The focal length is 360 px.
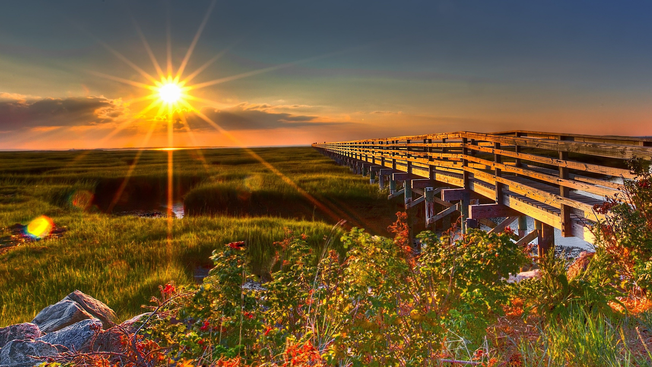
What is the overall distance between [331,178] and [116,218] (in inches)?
478

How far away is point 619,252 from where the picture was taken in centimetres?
430

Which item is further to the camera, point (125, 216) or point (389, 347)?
point (125, 216)

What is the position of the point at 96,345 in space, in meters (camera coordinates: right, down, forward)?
(-2.48, 1.75, 3.88)

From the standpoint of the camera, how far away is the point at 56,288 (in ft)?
22.7

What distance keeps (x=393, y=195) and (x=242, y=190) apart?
7792 millimetres

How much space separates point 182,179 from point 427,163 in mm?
20204

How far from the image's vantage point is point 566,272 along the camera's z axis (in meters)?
4.59

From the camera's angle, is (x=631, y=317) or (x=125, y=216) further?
(x=125, y=216)

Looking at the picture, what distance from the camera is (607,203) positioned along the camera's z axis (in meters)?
4.66

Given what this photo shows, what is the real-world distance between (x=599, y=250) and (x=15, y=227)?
17348 mm

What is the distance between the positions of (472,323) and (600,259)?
2127 millimetres

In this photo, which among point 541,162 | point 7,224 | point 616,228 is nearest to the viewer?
point 616,228

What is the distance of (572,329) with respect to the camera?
3232 mm

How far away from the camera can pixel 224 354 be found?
2.89m

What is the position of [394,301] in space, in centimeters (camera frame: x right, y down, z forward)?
(67, 115, 349)

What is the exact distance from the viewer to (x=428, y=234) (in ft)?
14.1

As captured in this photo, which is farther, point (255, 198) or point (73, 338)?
point (255, 198)

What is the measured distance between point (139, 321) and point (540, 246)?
285 inches

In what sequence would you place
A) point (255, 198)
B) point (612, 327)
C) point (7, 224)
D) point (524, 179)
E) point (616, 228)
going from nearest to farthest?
point (612, 327) → point (616, 228) → point (524, 179) → point (7, 224) → point (255, 198)

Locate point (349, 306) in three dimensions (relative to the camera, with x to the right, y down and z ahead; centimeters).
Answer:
(24, 128, 369)

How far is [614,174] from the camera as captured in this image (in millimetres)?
4859

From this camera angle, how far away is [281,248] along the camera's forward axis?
9.12 meters
